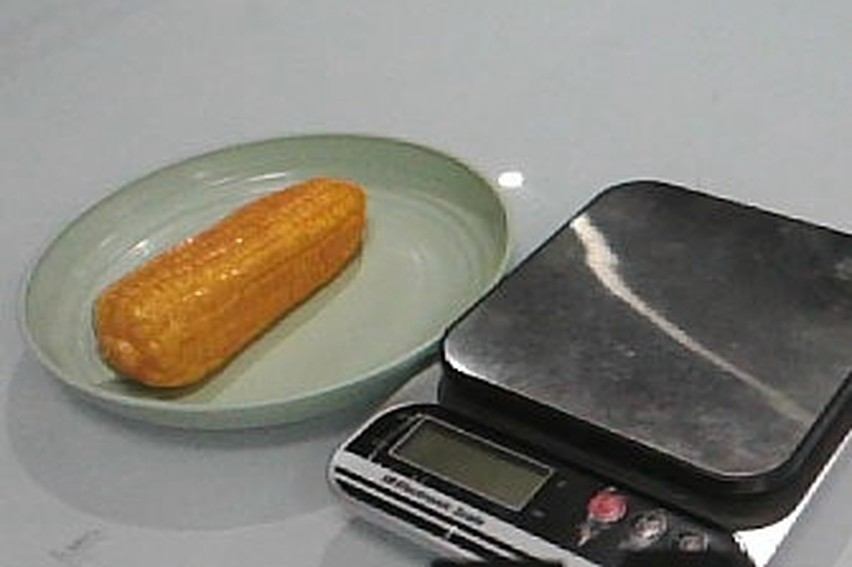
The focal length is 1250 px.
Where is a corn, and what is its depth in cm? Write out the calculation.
Pixel: (176, 316)
Endpoints: (206, 229), (266, 329)
Apparent size = sqrt((266 - 206)^2 + (329 - 229)^2) = 117 px
Physical size ≈ 4.6 cm
Distance from the camera = focal length * physical size / apparent size = 1250 * 4.6 / 117 = 49.1 cm
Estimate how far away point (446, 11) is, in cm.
77.4
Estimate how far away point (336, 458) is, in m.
0.42
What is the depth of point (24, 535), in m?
0.43
